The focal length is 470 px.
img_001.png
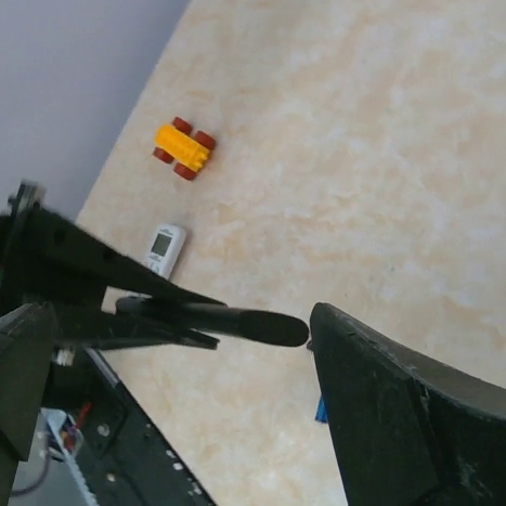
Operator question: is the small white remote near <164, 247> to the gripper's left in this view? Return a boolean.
true
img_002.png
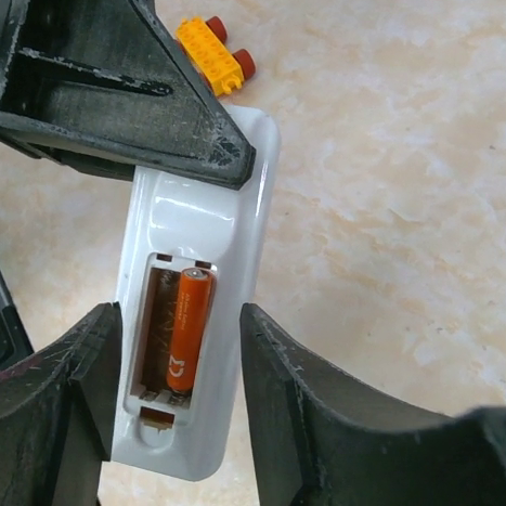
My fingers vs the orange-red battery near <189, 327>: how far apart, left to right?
right by 0.3 centimeters
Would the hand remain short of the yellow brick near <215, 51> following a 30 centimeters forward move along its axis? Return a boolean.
true
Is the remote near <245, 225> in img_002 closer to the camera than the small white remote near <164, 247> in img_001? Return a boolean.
true
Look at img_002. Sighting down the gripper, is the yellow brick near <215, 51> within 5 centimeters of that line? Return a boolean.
false
